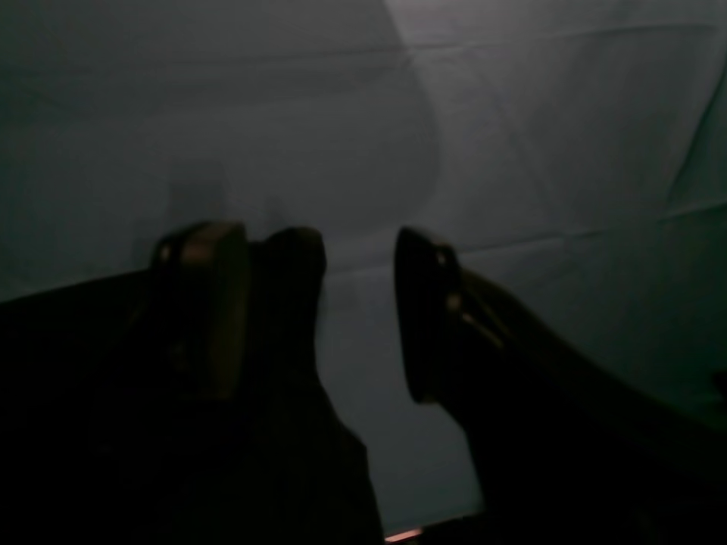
From the camera's point of view, is pixel (725,75) or pixel (464,454) farther away?
A) pixel (464,454)
B) pixel (725,75)

B) pixel (725,75)

i need the depth for pixel (488,214)
A) 22.9 centimetres
B) 90.0 centimetres
C) 36.1 centimetres
D) 57.0 centimetres

C) 36.1 centimetres

Estimate depth: pixel (403,202).
A) 74.1 centimetres
B) 35.2 centimetres
C) 156.0 centimetres
D) 16.7 centimetres

B) 35.2 centimetres

How far does the camera sit from pixel (612,239)?
A) 12.1 centimetres
B) 21.2 centimetres
C) 37.3 centimetres

C) 37.3 centimetres

Not the pixel distance, the real one: how far is pixel (612,239) from pixel (404,518)?
A) 15.8 centimetres
B) 28.0 centimetres
C) 49.8 centimetres
D) 8.9 centimetres

B) 28.0 centimetres

